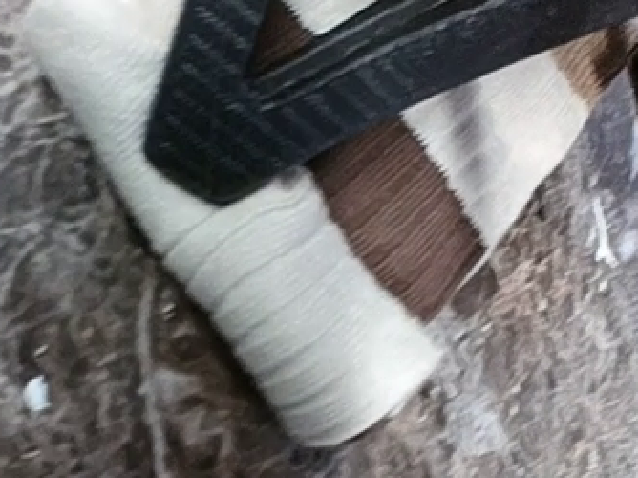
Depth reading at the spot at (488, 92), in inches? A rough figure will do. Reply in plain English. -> Relative to the camera, the spot at (488, 92) sits at a depth of 5 inches.
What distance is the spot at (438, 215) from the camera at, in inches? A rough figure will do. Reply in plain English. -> In this image, the depth of the spot at (438, 215) is roughly 4 inches.
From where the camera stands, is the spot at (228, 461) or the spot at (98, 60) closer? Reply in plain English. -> Measured from the camera, the closer of the spot at (228, 461) and the spot at (98, 60) is the spot at (98, 60).
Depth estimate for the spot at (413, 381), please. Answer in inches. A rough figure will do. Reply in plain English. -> Seen from the camera, the spot at (413, 381) lies at a depth of 4 inches.
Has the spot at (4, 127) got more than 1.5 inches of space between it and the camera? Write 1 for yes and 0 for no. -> 1
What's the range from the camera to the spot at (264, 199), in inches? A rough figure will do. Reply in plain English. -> The spot at (264, 199) lies at roughly 4 inches from the camera.
